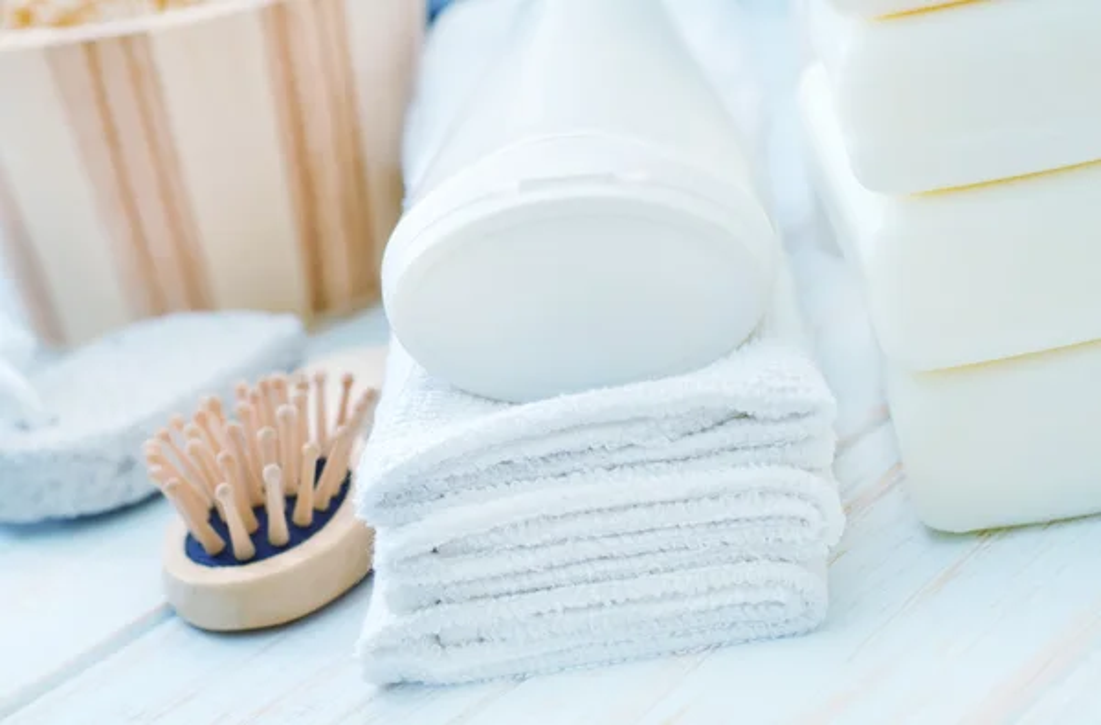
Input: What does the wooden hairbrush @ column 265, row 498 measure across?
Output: Approx. 2.0 inches.
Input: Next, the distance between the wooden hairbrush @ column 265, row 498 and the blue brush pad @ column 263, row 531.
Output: Approx. 0.4 inches.
